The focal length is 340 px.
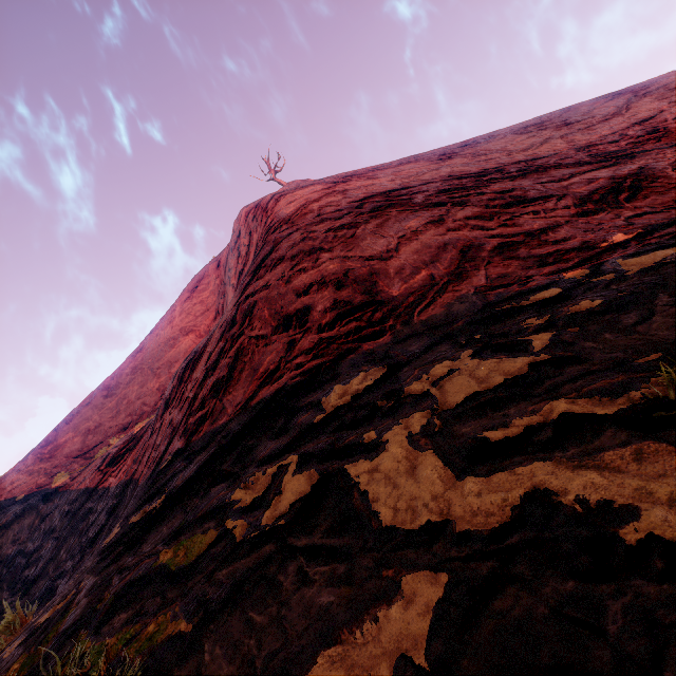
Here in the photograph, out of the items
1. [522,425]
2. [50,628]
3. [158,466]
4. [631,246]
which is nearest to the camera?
[522,425]

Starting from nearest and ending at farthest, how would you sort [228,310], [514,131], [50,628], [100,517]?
[50,628] → [228,310] → [100,517] → [514,131]

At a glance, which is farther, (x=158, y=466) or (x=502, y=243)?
(x=158, y=466)

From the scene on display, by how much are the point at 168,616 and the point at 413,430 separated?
153 cm

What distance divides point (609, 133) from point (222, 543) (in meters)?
10.7

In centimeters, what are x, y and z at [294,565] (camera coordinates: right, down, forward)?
(-19, 100, 148)

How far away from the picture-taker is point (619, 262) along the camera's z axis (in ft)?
8.81

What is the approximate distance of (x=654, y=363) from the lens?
142 centimetres

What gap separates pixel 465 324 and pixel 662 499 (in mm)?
1969

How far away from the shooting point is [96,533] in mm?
6852

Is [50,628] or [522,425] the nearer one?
[522,425]

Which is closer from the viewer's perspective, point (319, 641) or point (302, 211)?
point (319, 641)

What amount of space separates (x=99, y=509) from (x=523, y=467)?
9.71 meters

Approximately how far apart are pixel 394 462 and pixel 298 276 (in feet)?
13.2

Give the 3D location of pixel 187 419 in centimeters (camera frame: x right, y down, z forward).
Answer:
(-229, 125, 515)

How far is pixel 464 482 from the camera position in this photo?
52.7 inches

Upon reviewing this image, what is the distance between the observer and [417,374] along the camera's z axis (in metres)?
2.40

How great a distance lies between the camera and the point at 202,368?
5965 mm

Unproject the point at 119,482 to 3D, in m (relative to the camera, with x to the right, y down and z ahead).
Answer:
(-5.12, 3.38, 7.93)

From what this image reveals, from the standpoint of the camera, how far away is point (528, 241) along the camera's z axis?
13.1 feet

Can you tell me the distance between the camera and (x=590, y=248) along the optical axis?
3.30m

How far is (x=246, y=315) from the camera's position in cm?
549

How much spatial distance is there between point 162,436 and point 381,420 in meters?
5.52
